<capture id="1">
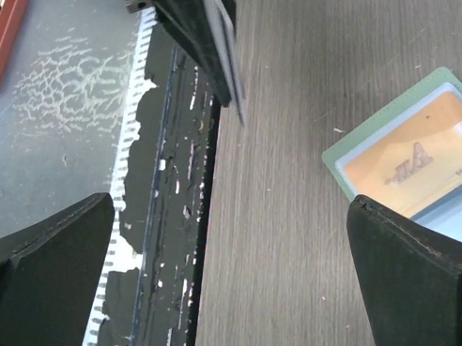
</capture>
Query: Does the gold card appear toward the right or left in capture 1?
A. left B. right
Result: B
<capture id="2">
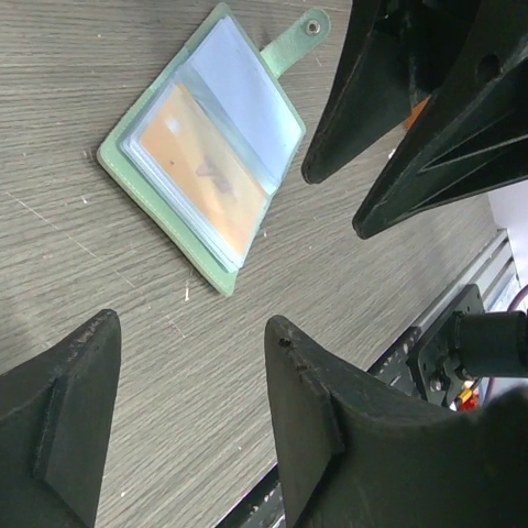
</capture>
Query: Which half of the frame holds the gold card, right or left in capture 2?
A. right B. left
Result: B
